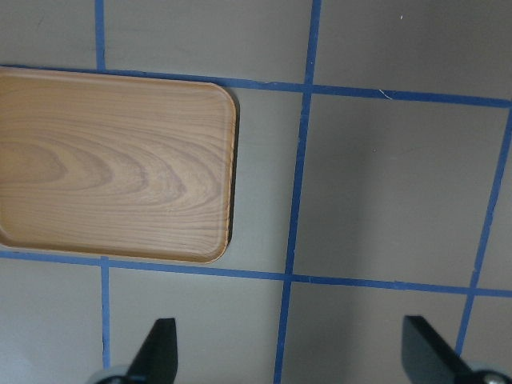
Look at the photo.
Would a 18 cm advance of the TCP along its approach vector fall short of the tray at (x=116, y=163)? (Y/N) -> Y.
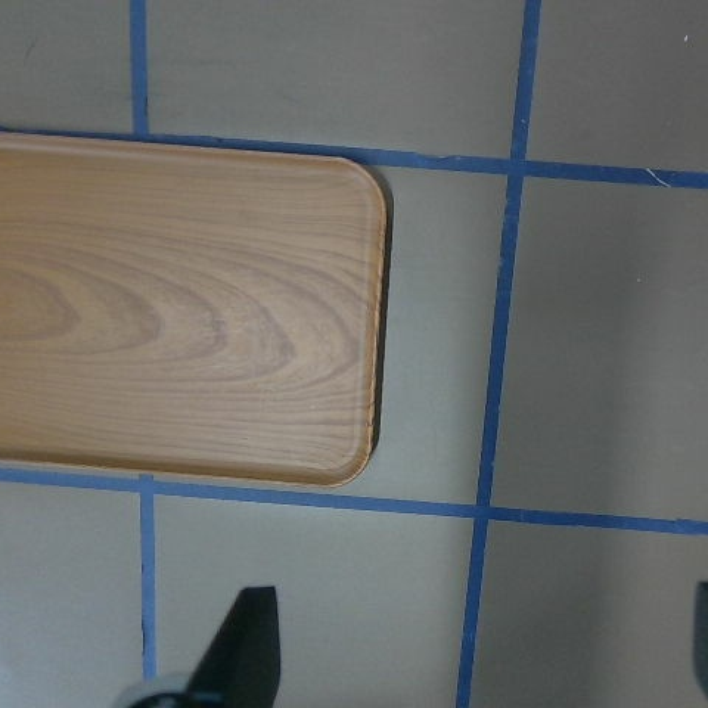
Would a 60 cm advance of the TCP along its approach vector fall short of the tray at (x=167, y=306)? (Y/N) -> N.
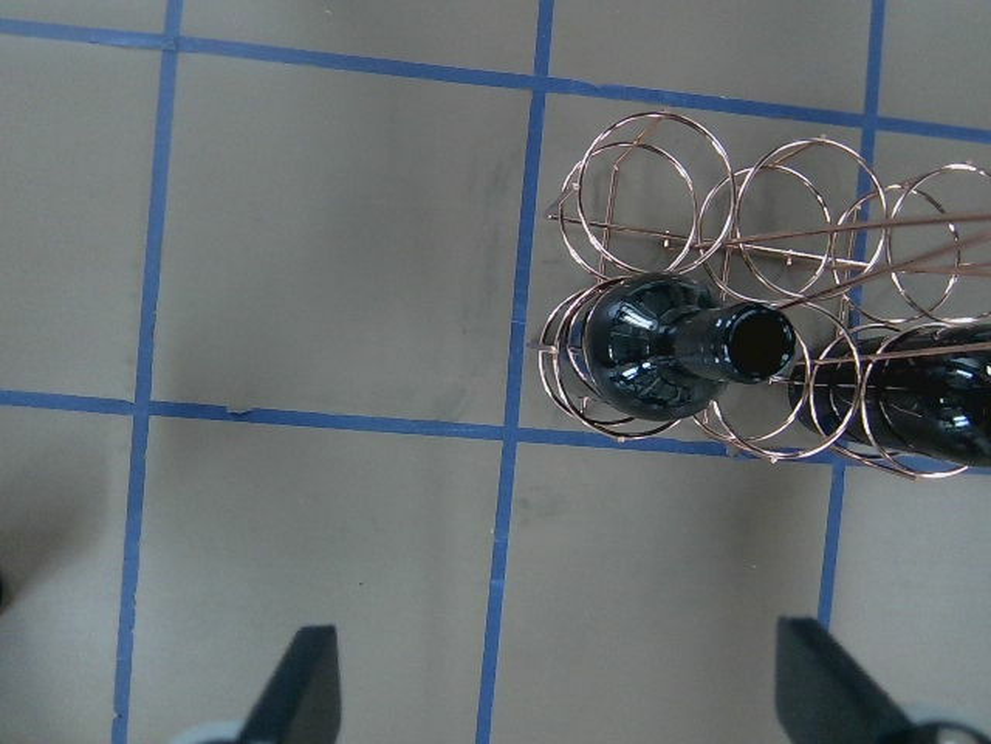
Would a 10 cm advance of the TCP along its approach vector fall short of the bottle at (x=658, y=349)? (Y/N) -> Y.
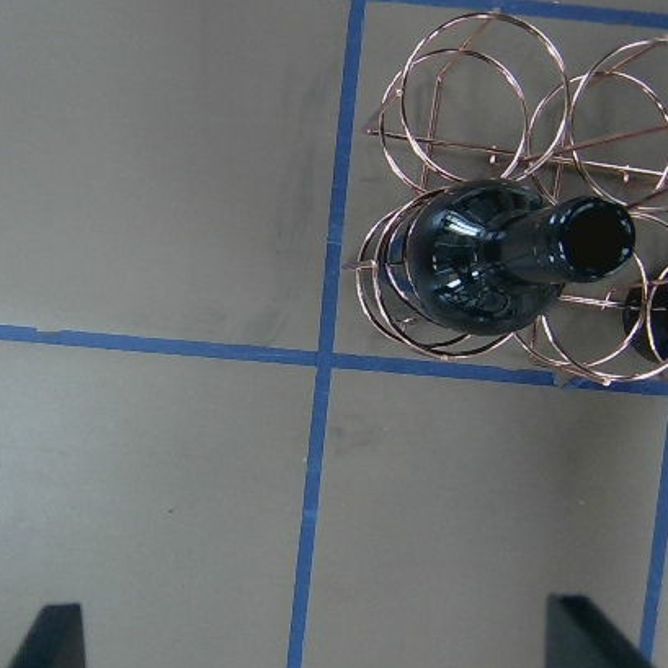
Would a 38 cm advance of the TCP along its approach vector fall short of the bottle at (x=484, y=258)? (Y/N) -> N.
